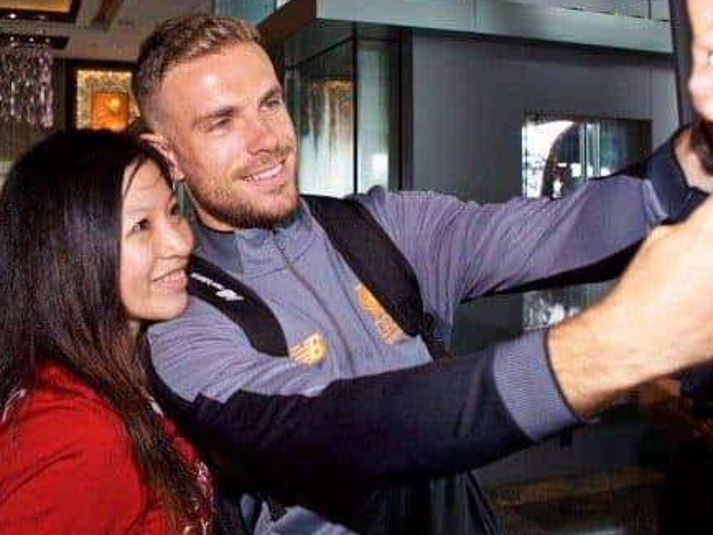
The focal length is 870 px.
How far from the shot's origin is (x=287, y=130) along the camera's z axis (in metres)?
1.72

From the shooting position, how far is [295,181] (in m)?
1.71

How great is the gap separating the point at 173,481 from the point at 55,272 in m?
0.44

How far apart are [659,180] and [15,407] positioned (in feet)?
3.60

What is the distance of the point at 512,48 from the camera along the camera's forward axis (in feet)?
18.3

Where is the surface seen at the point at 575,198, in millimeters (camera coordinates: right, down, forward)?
(342, -108, 1364)

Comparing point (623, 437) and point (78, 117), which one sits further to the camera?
point (78, 117)

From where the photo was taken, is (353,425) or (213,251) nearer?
(353,425)

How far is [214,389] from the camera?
113 centimetres

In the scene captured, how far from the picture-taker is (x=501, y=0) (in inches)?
213

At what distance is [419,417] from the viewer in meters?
0.87

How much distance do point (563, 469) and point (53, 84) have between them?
13.7m

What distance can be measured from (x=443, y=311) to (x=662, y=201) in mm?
576

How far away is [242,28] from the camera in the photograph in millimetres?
1715

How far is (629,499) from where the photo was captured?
209 inches

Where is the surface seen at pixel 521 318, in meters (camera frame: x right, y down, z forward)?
(1.07, 0.33, 5.67)

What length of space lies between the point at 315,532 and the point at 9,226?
2.65 ft

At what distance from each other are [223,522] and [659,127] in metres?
5.21

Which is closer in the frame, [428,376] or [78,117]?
[428,376]

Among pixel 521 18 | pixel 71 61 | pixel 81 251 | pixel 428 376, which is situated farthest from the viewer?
pixel 71 61

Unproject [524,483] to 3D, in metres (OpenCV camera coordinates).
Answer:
(1.08, 1.39, 5.61)

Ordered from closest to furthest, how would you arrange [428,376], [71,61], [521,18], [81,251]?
[428,376], [81,251], [521,18], [71,61]

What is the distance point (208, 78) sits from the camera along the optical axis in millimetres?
1651
